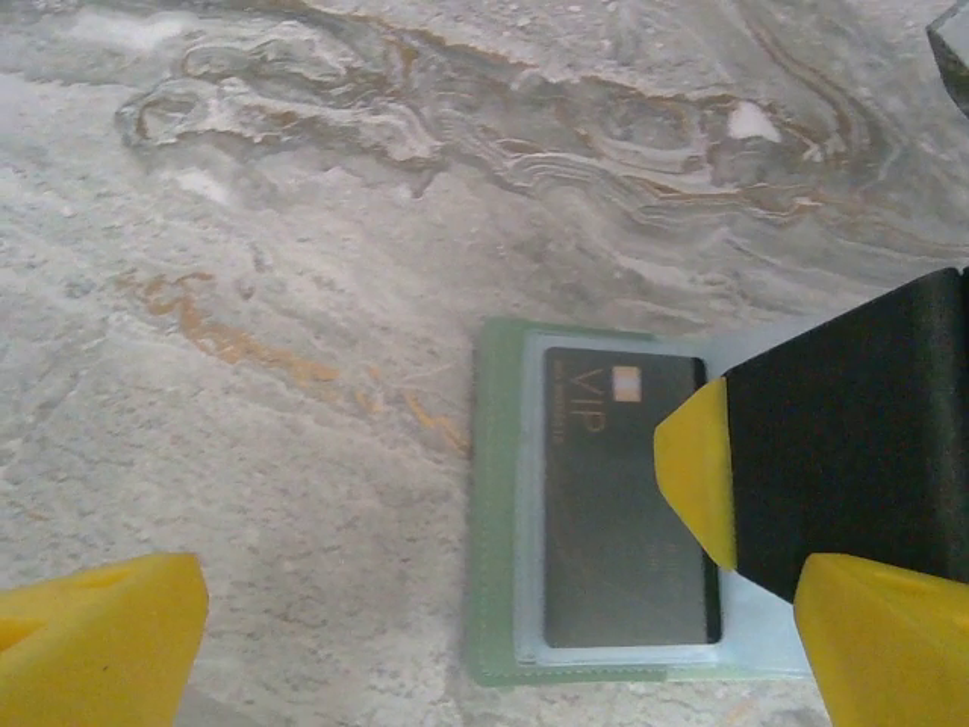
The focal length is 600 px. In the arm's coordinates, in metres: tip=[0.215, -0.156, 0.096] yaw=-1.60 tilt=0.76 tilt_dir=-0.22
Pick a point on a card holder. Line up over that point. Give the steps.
Card holder: at (498, 499)
Going straight down, the gripper lands at: (449, 570)
Gap right in the image ≈ 0.014 m
Gap up in the image ≈ 0.020 m
Image right, in the arm's axes = (cos(yaw), sin(yaw)) = (cos(-1.60), sin(-1.60)) = (-0.029, -1.000)
Image up, in the arm's axes = (-sin(yaw), cos(yaw)) = (1.000, -0.029)
Move = gap right × image right + gap up × image up = 0.014 × (-0.029, -1.000) + 0.020 × (1.000, -0.029) = (0.020, -0.015) m
Target = tip + move = (0.215, -0.156) + (0.020, -0.015) = (0.235, -0.171) m
Length of the move = √(0.020² + (-0.015)²) = 0.025 m
Lined up to begin with (within 0.02 m)? 0.025 ≥ 0.02, so no
